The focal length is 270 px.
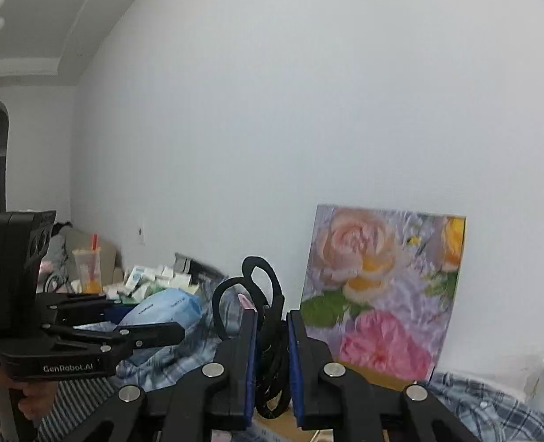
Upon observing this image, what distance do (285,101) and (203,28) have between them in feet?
1.831

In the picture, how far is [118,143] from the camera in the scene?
1.278 m

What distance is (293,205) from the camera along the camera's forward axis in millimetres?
611

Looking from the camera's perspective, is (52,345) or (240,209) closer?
(52,345)

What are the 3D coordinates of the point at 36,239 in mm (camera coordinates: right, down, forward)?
(-168, 8, 141)

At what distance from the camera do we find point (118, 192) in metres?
1.277

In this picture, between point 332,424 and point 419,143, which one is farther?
point 419,143

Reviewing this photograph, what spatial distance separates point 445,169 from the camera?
1.327 ft

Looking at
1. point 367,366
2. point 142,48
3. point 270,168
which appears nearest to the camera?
point 367,366

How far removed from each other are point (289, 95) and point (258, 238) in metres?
0.361

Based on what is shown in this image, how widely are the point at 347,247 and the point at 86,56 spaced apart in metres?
2.850

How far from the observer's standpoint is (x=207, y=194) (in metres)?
0.800

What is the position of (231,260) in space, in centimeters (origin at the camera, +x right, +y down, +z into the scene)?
(-11.3, 11.0, 74.6)

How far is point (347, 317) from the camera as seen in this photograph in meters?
0.471

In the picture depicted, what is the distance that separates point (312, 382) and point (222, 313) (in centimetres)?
50.1

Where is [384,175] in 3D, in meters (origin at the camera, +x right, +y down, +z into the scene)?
(0.212, -0.088, 0.479)

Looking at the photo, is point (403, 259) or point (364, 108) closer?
point (403, 259)

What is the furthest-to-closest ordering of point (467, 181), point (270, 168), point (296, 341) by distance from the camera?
1. point (270, 168)
2. point (467, 181)
3. point (296, 341)

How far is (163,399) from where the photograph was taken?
0.063m

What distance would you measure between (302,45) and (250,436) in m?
0.786

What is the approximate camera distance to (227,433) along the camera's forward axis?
0.263 metres

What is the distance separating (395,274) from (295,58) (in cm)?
53.9

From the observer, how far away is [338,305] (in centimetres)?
48.8
